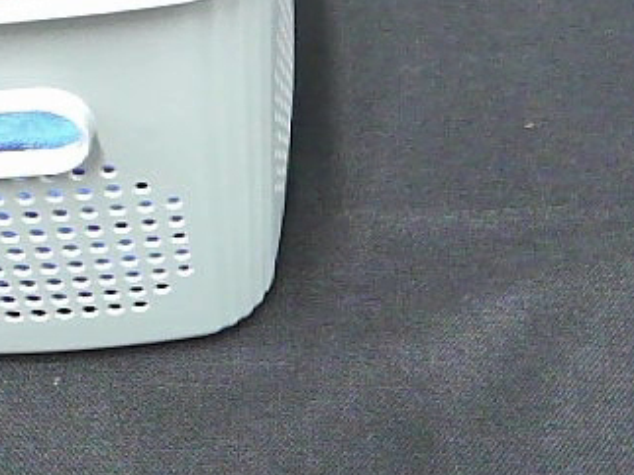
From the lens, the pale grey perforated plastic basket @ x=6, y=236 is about 36.1 cm away.
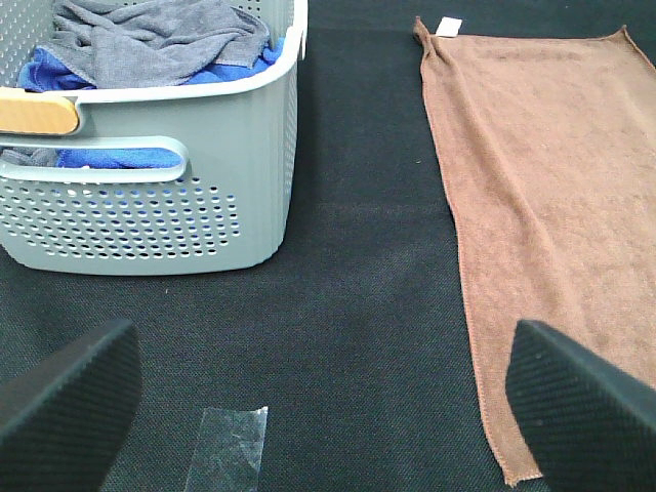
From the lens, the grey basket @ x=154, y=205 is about 35.0 cm away.
